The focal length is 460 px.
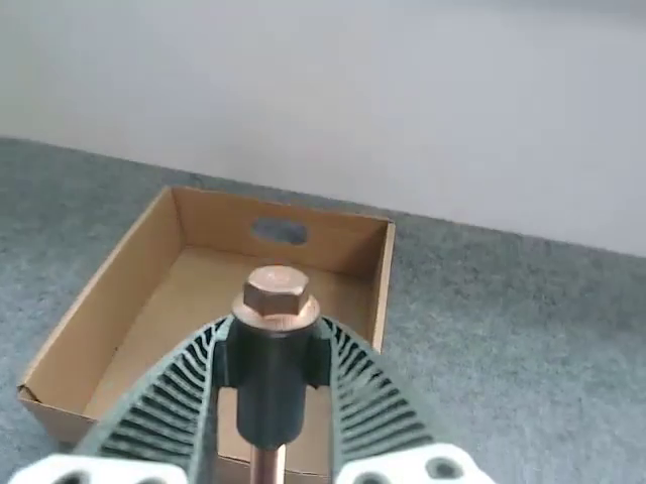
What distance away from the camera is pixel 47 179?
1.537 ft

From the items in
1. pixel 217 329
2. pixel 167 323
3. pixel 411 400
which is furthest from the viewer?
pixel 167 323

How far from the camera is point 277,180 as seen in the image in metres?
0.468

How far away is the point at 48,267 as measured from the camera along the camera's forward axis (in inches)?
15.18

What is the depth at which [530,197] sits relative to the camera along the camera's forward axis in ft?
1.353

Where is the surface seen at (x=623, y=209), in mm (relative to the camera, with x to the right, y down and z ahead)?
(264, -21, 397)

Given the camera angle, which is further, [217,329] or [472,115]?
[472,115]

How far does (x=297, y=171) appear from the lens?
45.4 cm

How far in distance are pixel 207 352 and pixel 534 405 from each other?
0.286 m

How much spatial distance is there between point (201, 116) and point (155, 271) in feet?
0.522

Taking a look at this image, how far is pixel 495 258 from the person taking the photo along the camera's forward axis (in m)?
0.416

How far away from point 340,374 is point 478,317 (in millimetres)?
298

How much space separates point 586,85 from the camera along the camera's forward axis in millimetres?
339

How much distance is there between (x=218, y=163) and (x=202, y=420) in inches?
15.97

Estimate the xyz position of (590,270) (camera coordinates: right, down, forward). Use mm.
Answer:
(242, 33, 408)

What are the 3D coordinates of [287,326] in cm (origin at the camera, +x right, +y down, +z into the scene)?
(-0.7, 2.2, 10.7)

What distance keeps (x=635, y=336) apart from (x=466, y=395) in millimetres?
153

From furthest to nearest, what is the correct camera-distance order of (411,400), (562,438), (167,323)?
(167,323)
(562,438)
(411,400)

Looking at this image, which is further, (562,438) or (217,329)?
(562,438)

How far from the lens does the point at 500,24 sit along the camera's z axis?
1.074 ft

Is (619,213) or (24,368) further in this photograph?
(619,213)

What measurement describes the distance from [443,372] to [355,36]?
0.260 meters

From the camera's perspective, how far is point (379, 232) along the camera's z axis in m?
0.356
